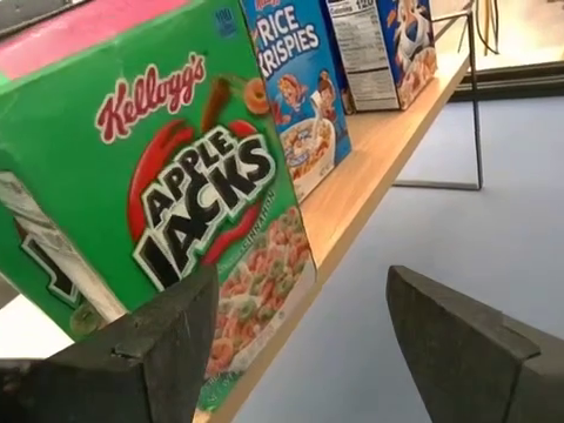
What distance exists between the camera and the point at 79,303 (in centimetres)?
14.0

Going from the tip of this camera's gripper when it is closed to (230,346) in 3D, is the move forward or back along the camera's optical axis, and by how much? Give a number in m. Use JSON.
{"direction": "forward", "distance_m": 0.030}

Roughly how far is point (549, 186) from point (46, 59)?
430 millimetres

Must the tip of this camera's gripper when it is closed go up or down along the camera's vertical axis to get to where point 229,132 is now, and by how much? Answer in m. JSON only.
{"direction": "up", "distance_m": 0.046}

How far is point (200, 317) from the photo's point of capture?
8.6 centimetres

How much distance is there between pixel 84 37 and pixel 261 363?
0.128 meters

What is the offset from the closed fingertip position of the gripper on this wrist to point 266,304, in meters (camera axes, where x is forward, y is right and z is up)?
(0.041, -0.013, -0.017)

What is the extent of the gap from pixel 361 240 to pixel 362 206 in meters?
0.208

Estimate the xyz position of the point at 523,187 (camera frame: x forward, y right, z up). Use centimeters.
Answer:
(38.9, 24.2, 2.4)

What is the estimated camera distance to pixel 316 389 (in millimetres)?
288

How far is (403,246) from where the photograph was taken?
0.381 m

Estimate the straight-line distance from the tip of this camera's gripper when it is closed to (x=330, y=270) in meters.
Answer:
0.081

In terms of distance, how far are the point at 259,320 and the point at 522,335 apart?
0.098m

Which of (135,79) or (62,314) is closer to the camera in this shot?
(135,79)

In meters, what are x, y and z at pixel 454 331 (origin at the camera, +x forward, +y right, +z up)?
(0.075, 0.034, -0.024)

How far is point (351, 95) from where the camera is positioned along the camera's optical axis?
0.300 metres

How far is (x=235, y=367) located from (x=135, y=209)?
0.074m

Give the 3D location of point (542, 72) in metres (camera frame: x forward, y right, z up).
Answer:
(0.543, 0.364, 0.195)

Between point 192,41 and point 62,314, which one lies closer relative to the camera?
point 192,41

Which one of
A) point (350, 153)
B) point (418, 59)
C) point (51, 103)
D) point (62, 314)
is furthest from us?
point (418, 59)

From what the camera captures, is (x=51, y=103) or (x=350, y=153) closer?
(x=51, y=103)

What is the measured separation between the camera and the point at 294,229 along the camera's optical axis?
0.504 feet

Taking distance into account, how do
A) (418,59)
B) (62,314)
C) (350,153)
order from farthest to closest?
(418,59) > (350,153) > (62,314)

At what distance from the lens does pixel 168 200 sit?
112 mm

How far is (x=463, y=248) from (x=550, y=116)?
24.9 centimetres

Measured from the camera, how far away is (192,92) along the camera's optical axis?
0.110 metres

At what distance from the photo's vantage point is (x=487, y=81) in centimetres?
58.7
